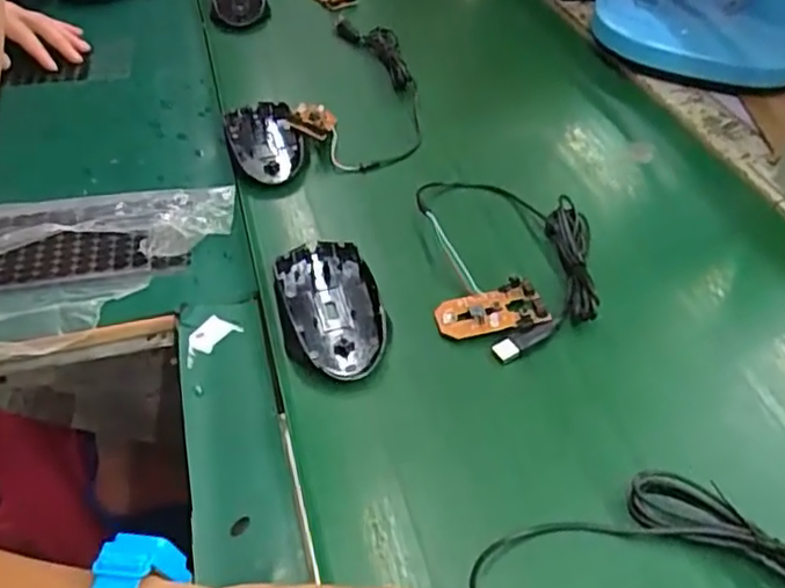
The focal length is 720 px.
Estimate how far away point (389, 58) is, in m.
0.669
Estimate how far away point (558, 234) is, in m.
0.490
